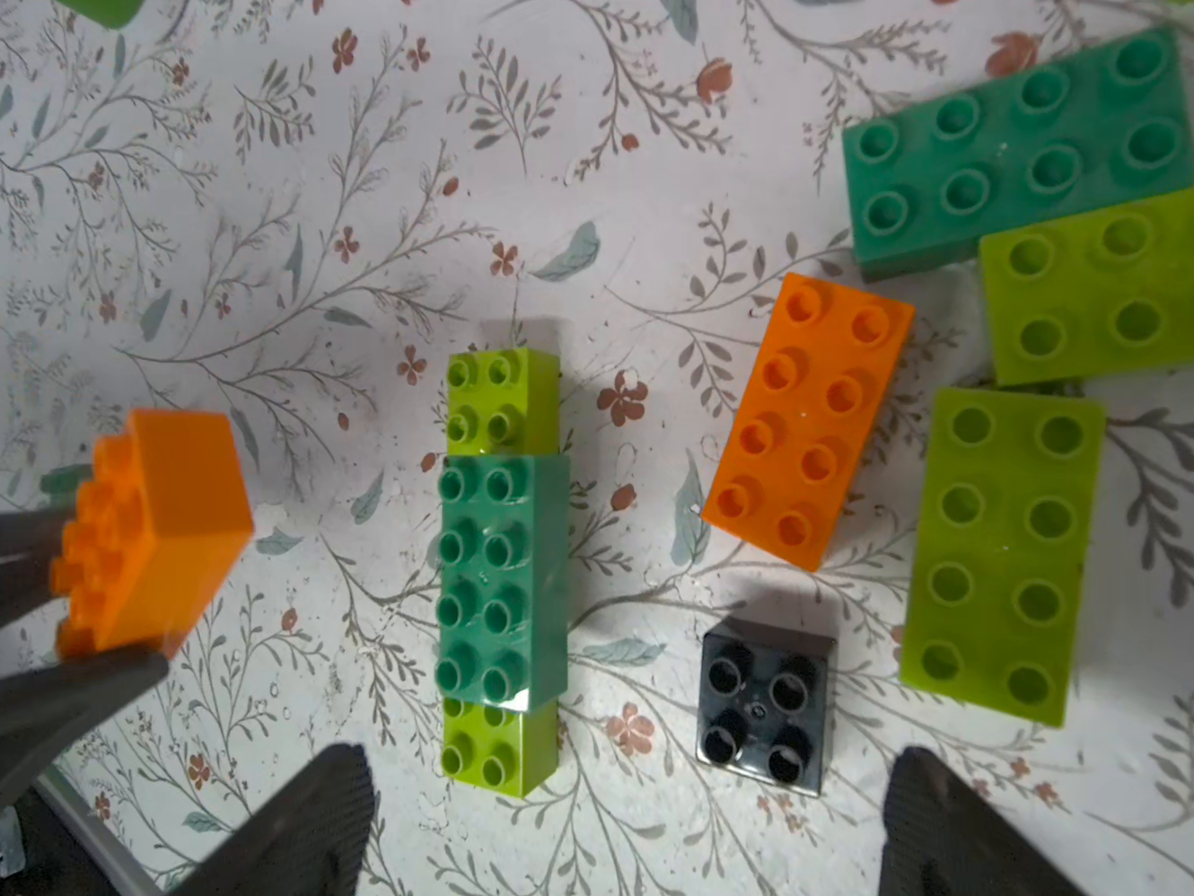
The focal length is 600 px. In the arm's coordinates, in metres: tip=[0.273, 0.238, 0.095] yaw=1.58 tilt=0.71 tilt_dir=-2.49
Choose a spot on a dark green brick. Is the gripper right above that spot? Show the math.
Dark green brick: at (503, 567)
Where the gripper would land: (747, 680)
Offset right in the image ≈ -0.058 m
Offset up in the image ≈ 0.025 m
Image right, in the arm's axes = (cos(yaw), sin(yaw)) = (cos(1.58), sin(1.58)) = (-0.009, 1.000)
Image up, in the arm's axes = (-sin(yaw), cos(yaw)) = (-1.000, -0.009)
Move = offset right × image right + offset up × image up = -0.058 × (-0.009, 1.000) + 0.025 × (-1.000, -0.009) = (-0.024, -0.058) m
Target = tip + move = (0.273, 0.238) + (-0.024, -0.058) = (0.249, 0.180) m
Length of the move = √((-0.024)² + (-0.058)²) = 0.063 m
Lined up (within 0.02 m)? 0.063 ≥ 0.02, so no
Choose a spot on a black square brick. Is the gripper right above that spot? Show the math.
Black square brick: at (763, 720)
Where the gripper would land: (747, 680)
Offset right in the image ≈ 0.004 m
Offset up in the image ≈ -0.010 m
Image right, in the arm's axes = (cos(yaw), sin(yaw)) = (cos(1.58), sin(1.58)) = (-0.009, 1.000)
Image up, in the arm's axes = (-sin(yaw), cos(yaw)) = (-1.000, -0.009)
Move = offset right × image right + offset up × image up = 0.004 × (-0.009, 1.000) + (-0.010) × (-1.000, -0.009) = (0.010, 0.004) m
Target = tip + move = (0.273, 0.238) + (0.010, 0.004) = (0.283, 0.242) m
Length of the move = √(0.010² + 0.004²) = 0.011 m
Lined up (within 0.02 m)? 0.011 < 0.02, so yes
